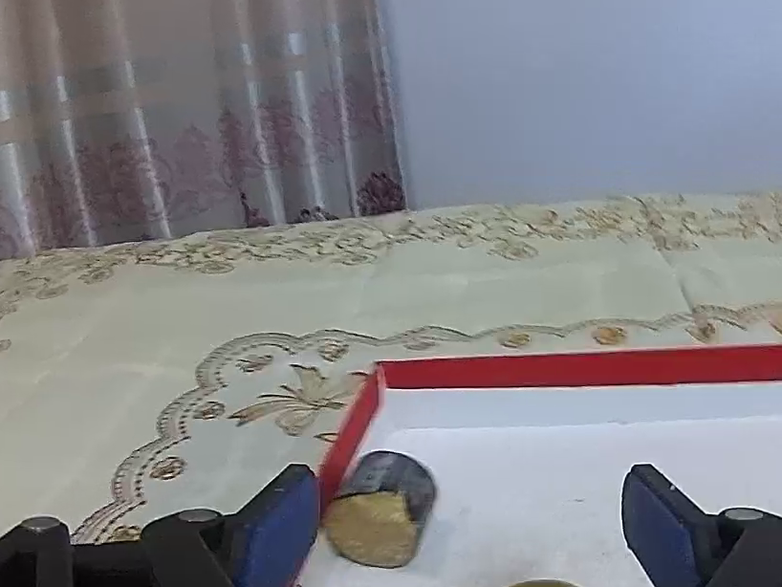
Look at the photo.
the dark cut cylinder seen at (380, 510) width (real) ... 3.2 centimetres
